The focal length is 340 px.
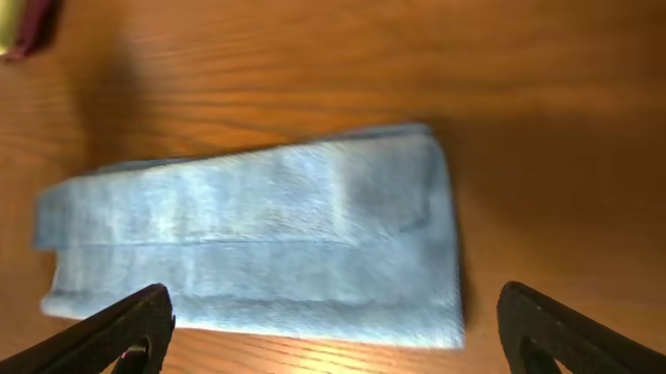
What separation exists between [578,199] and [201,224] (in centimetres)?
22.6

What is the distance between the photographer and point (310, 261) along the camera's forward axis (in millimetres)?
205

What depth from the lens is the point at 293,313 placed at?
20.3cm

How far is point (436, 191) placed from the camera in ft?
0.60

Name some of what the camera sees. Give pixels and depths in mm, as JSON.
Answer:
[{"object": "cloth", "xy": [260, 239], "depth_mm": 220}]

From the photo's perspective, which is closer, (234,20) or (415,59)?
(415,59)

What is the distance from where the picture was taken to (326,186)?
20.1 centimetres

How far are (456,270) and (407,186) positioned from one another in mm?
50

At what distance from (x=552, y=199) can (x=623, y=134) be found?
1.73 inches

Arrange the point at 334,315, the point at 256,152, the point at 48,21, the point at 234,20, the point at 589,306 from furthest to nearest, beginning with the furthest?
the point at 48,21
the point at 234,20
the point at 256,152
the point at 334,315
the point at 589,306

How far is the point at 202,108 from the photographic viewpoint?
258 mm

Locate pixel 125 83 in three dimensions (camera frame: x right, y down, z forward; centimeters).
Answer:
(-18.2, -9.1, 29.8)

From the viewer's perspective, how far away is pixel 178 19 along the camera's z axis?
28.7cm

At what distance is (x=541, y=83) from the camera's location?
0.573 feet

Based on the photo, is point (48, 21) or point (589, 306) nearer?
point (589, 306)

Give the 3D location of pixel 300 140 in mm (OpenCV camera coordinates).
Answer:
(-19, -29, 222)

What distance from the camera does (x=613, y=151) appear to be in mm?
158

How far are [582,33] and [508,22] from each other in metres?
0.04
